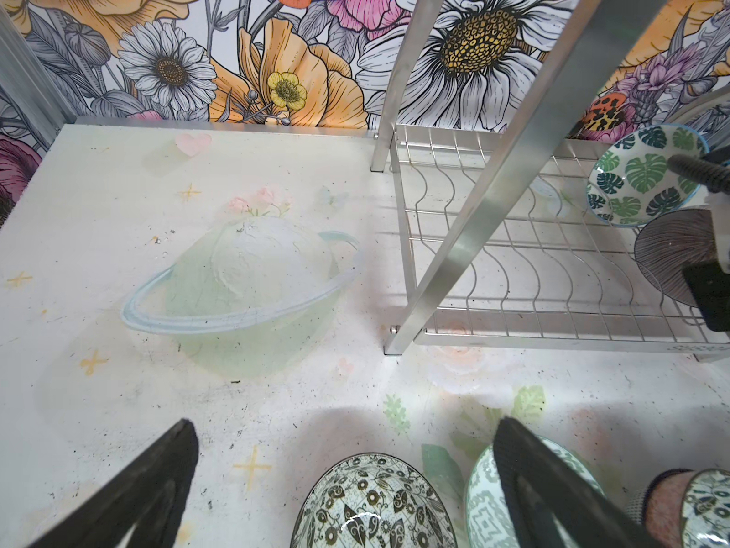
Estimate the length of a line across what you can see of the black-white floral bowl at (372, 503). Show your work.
True span ≈ 10.1 cm
Opposite edges: (305, 500), (441, 500)
Apparent span = 441 - 305 = 136 px
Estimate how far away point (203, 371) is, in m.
0.310
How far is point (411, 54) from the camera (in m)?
0.312
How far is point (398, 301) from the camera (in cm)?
36.9
